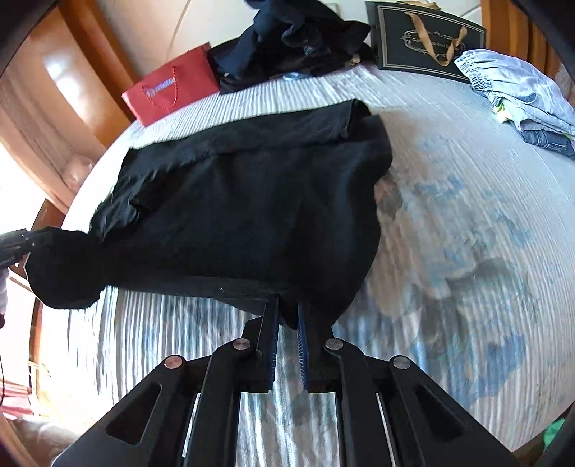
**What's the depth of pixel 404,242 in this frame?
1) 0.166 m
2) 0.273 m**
1

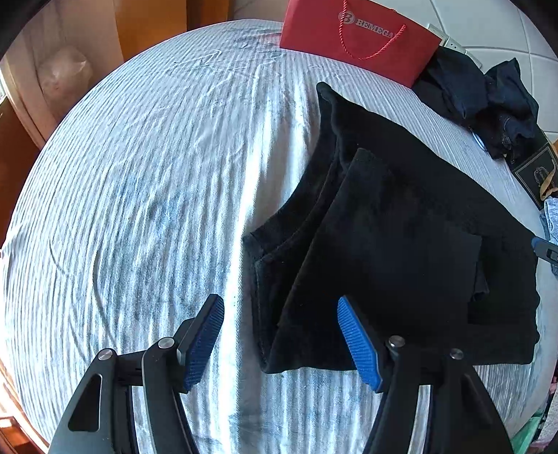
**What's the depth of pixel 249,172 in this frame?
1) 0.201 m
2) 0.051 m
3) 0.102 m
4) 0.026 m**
1

